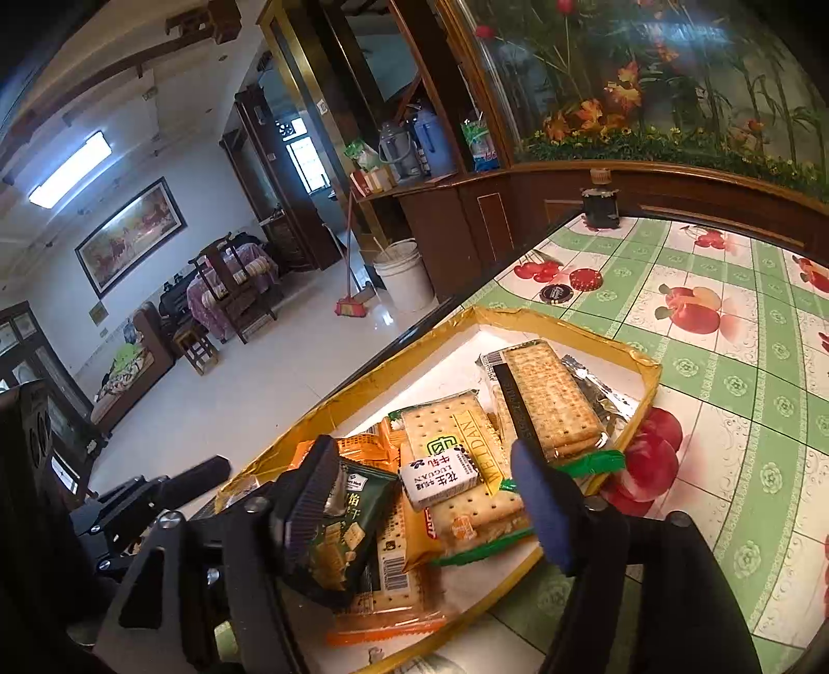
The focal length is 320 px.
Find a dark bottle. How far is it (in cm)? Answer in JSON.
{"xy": [601, 207], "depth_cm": 39.3}
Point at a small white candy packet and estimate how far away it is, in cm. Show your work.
Location: (441, 476)
Opposite edges: (404, 490), (473, 462)
Apparent size = √((473 - 404)² + (490 - 462)²) = 74 px
Real size ≈ 3.4 cm
Distance from the camera = focal length × real size / apparent size = 320 × 3.4 / 74 = 14.7 cm
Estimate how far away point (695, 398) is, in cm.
16.9
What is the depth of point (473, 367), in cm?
27.7
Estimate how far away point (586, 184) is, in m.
0.945
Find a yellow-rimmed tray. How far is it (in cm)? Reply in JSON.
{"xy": [647, 374], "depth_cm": 16.2}
